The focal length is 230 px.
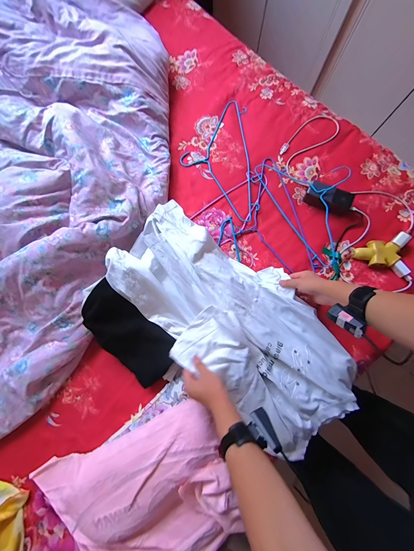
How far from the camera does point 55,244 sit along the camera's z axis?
55.6 centimetres

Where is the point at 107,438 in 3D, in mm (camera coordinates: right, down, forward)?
(-254, 414, 590)

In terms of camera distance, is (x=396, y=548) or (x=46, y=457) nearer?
(x=396, y=548)

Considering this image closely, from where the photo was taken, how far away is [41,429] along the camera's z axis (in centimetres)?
59.4

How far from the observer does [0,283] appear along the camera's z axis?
571 millimetres

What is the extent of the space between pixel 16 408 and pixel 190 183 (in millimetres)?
775

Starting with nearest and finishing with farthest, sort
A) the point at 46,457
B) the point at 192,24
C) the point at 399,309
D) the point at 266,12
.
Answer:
the point at 399,309, the point at 46,457, the point at 192,24, the point at 266,12

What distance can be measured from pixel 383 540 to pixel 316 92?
1.80 metres

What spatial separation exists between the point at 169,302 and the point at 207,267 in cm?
13.5

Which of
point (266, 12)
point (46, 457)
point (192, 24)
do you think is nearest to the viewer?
point (46, 457)

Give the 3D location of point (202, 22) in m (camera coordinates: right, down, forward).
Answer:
(-0.015, -0.884, 0.811)

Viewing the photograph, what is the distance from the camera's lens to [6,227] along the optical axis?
23.63 inches

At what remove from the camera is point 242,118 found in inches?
30.72

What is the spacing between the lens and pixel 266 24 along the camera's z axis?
3.762 feet

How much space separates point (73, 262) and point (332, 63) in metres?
1.47

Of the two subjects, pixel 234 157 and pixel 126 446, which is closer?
pixel 126 446

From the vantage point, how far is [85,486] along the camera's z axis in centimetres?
54.9

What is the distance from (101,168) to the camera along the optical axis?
0.61m

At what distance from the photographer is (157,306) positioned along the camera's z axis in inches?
23.66

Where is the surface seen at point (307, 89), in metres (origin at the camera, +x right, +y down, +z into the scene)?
(0.567, -1.048, 1.307)

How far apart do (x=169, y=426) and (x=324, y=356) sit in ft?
1.34

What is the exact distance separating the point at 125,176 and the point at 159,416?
640 millimetres
